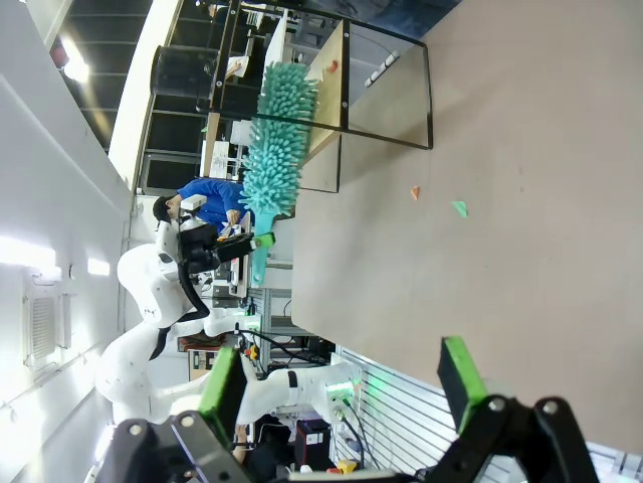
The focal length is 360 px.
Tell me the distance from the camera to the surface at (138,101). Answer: 473 centimeters
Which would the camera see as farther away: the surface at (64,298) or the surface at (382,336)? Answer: the surface at (64,298)
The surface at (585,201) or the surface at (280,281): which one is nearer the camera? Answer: the surface at (585,201)
